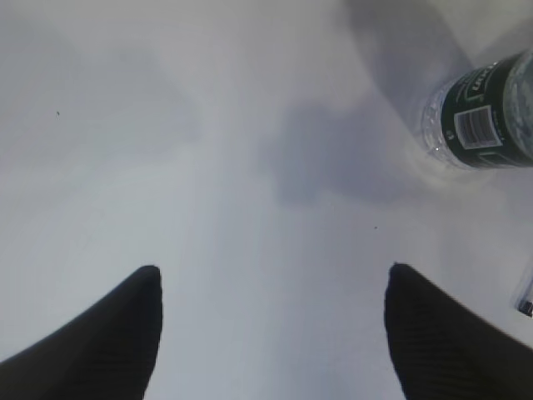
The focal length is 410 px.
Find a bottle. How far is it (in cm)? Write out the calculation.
Position in the image: (478, 117)
Edges: (477, 69), (477, 168)
Apparent size = 168 - 69 = 99 px
Physical size ≈ 5.5 cm
Distance = focal length × physical size / apparent size = 410 × 5.5 / 99 = 22.8 cm
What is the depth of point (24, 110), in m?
0.238
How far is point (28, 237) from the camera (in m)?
0.240
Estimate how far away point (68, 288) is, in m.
0.244
